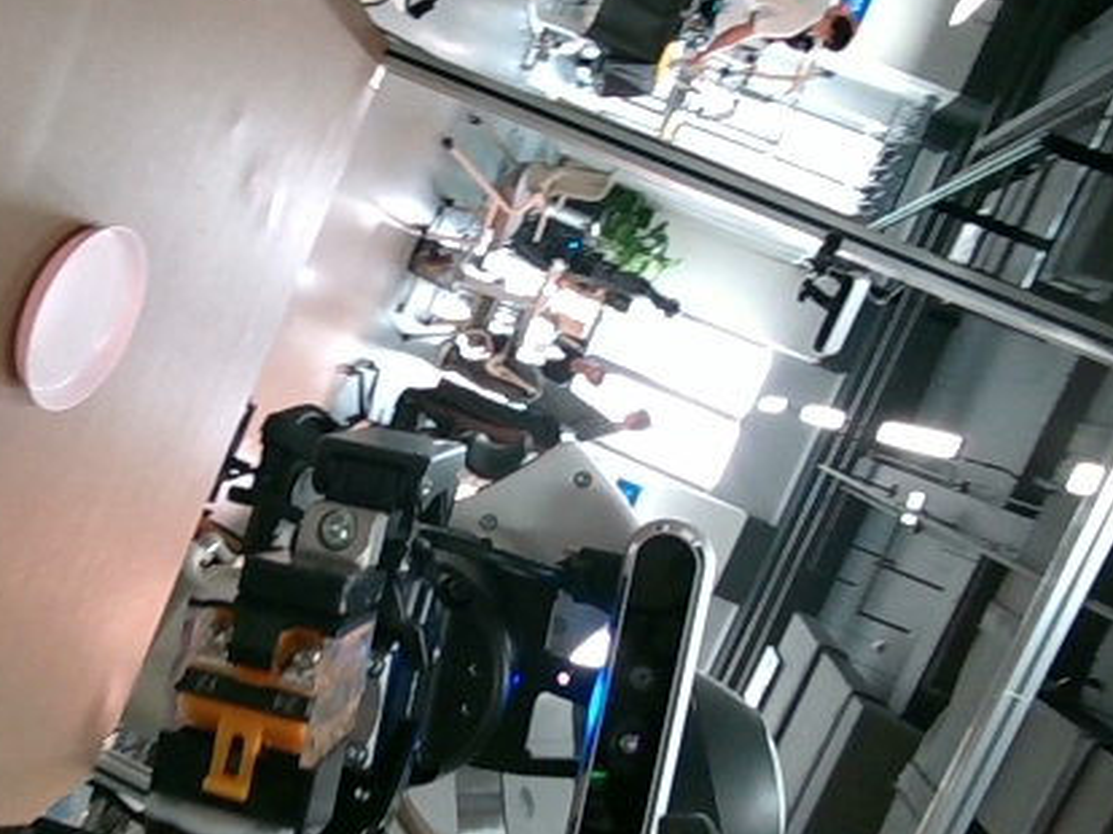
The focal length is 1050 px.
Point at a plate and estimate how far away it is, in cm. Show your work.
Location: (79, 316)
Edge pixels: (43, 407), (115, 227)
Apparent size = √((115 - 43)² + (407 - 227)²) = 194 px
True size ≈ 18.5 cm
Depth = focal length × true size / apparent size = 1050 × 18.5 / 194 = 100.1 cm
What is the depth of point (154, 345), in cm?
120.7
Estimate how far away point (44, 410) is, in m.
1.015
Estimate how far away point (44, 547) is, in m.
1.146
